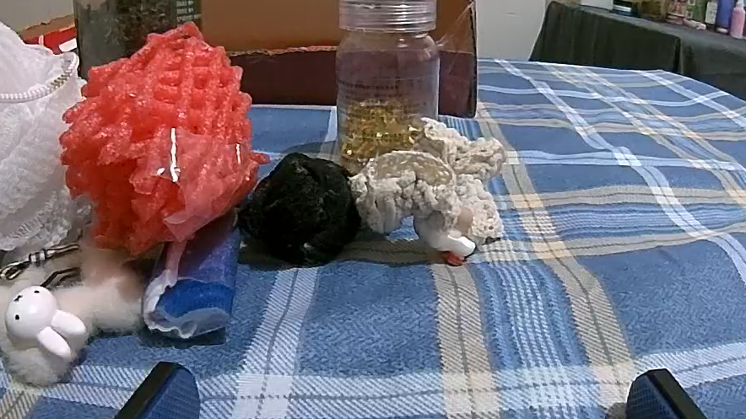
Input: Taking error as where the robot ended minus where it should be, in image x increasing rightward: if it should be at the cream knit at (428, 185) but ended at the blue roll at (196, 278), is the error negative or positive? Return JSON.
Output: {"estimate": "negative"}
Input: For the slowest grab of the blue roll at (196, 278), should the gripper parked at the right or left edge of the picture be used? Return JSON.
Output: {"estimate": "right"}
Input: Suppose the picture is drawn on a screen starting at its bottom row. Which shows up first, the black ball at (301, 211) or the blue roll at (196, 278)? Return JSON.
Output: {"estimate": "the blue roll"}
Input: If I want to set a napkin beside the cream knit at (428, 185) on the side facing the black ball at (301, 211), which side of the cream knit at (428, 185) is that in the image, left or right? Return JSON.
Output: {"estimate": "left"}
